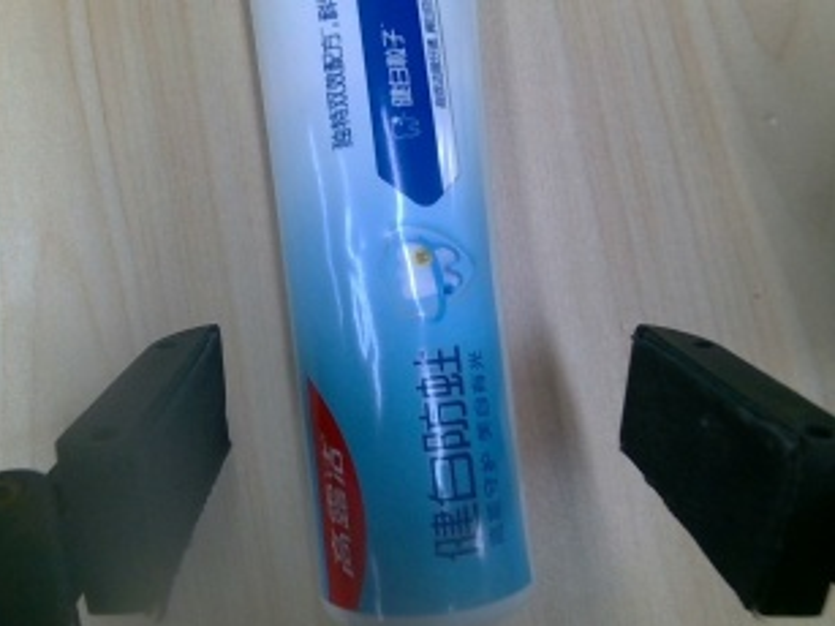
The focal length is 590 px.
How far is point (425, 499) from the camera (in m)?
0.090
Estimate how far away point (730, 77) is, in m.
0.132
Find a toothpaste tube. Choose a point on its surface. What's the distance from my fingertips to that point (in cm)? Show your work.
Where the fingertips would meet: pixel (418, 360), depth ≈ 11.2 cm
Toothpaste tube: pixel (371, 72), depth ≈ 10.0 cm
Forward = object depth - fingertip depth = 10.0 - 11.2 = -1.2 cm
Right of the fingertips ≈ -0.9 cm
Down from the fingertips ≈ -5.0 cm
Total distance = √(forward² + right² + down²) = √((-1.2)² + (-0.9)² + (-5.0)²) = 5.2 cm
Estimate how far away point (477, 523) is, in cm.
9.1
